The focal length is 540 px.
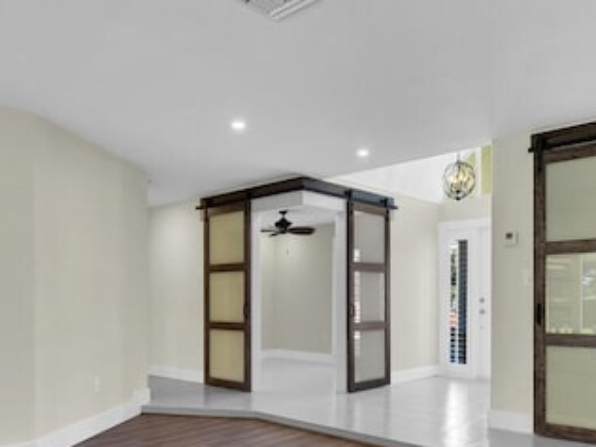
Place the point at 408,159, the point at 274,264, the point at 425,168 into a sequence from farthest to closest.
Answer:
the point at 274,264 > the point at 425,168 > the point at 408,159

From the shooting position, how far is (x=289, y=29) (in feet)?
10.1

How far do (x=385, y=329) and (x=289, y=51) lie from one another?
4.65m

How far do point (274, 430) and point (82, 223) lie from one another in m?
2.67

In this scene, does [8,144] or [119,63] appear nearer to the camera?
[119,63]

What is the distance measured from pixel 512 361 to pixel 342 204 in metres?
2.81

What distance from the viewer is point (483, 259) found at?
818 centimetres

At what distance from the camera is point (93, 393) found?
15.8 feet

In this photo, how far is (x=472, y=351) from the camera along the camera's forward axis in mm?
7955

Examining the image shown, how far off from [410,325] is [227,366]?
2.73 meters

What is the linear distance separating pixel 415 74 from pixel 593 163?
2027 millimetres

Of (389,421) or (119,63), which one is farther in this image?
(389,421)

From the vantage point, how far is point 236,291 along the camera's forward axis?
6.93 m

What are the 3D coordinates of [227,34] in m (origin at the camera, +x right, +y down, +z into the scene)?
(-0.40, -1.01, 3.13)

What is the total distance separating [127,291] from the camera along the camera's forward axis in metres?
5.65

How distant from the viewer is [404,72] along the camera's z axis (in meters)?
3.68

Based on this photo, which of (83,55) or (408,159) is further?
(408,159)

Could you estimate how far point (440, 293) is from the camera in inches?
328

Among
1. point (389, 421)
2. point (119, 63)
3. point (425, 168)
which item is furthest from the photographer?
point (425, 168)

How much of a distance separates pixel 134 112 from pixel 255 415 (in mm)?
3202

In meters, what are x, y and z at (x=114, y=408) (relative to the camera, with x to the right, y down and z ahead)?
(-1.87, 1.88, 5.15)

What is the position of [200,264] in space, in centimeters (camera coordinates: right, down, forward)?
(-141, 63, 764)

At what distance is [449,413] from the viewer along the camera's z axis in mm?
5418
